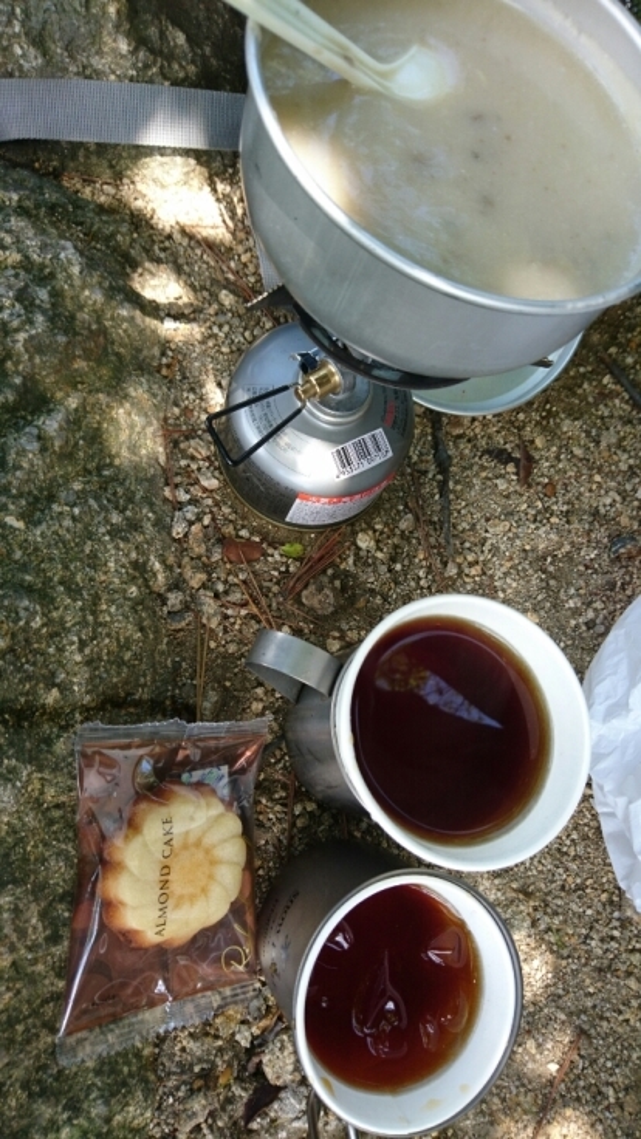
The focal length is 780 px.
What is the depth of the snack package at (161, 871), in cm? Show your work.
Edges: (163, 721), (148, 1038)
Physical span: about 16.2 cm
Span in the image = sqrt((163 - 148)^2 + (1038 - 721)^2) = 317 px
Depth = focal length * physical span / span in the image = 780 * 16.2 / 317 = 39.9 cm
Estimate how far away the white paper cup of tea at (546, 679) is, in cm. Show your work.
Edges: (460, 593), (460, 872)
Physical span: about 12.5 cm
Span in the image = 872 - 593 = 279 px
Depth = focal length * physical span / span in the image = 780 * 12.5 / 279 = 34.9 cm
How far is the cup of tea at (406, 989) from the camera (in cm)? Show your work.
Edges: (375, 850), (375, 1135)
Physical span: about 14.6 cm
Span in the image = 1135 - 850 = 285 px
Depth = focal length * physical span / span in the image = 780 * 14.6 / 285 = 40.0 cm
